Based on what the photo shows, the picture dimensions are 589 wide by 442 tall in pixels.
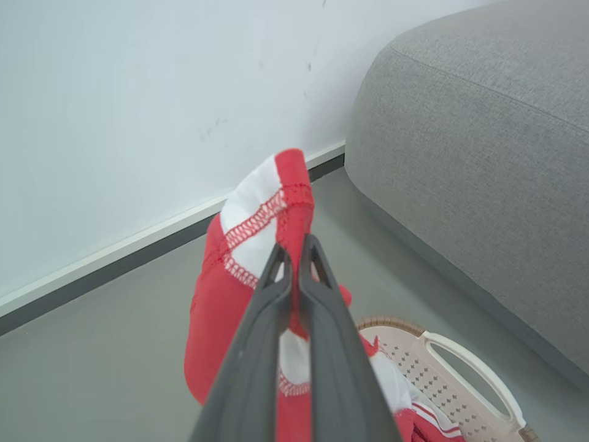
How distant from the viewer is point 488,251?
0.353 m

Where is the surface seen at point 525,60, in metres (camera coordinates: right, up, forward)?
(0.249, 0.173, 0.318)

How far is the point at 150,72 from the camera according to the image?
15.37 inches

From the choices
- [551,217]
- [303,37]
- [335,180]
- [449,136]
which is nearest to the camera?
[551,217]

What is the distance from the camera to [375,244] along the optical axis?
1.856ft

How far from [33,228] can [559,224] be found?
65.3 cm

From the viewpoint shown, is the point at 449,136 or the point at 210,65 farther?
the point at 210,65

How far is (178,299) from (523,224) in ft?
1.616

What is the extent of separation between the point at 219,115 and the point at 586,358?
0.568 meters

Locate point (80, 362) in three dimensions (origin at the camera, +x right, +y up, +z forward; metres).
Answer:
(-0.320, -0.212, 0.426)

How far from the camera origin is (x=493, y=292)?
37.0cm

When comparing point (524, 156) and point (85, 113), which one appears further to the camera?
point (85, 113)

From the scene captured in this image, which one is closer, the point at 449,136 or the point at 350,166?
the point at 449,136

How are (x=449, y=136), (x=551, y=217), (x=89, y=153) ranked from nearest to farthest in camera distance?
(x=551, y=217), (x=449, y=136), (x=89, y=153)

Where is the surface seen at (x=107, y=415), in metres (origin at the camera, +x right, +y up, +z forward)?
(-0.254, -0.264, 0.381)

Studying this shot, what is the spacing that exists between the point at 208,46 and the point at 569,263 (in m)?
0.497

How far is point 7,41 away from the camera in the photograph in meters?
0.295

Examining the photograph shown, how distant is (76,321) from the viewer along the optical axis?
0.468 metres

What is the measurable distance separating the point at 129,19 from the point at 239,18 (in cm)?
14.1

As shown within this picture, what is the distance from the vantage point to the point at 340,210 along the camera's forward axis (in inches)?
24.70

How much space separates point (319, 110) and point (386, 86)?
0.674 ft

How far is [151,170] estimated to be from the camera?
474mm

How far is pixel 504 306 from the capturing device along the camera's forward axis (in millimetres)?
369
